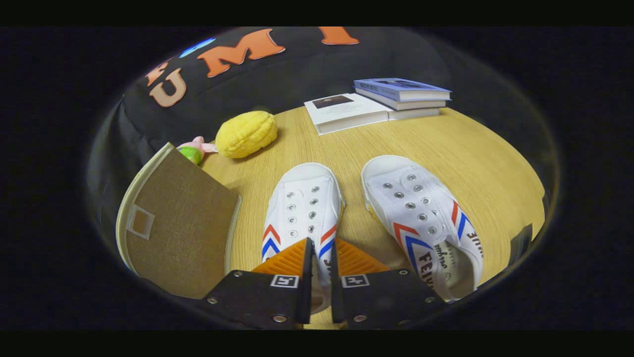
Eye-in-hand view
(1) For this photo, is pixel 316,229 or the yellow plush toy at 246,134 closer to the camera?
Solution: Pixel 316,229.
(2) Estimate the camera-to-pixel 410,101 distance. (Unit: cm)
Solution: 26.5 centimeters.
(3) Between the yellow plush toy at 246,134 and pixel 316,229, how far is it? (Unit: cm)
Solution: 26.9 centimeters.
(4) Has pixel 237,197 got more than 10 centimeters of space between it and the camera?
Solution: Yes.
